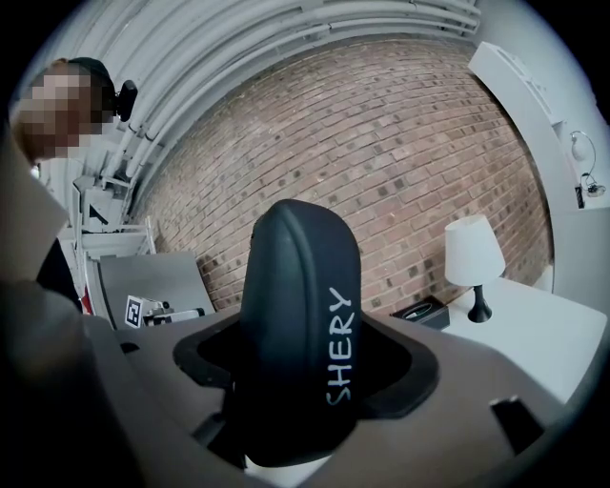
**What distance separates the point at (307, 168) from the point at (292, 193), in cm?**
13.8

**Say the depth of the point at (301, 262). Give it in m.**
0.082

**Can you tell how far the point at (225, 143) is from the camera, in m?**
0.725

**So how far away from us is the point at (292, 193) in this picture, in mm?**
630

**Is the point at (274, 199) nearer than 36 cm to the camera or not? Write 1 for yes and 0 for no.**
0

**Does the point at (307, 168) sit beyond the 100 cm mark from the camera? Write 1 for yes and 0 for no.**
0

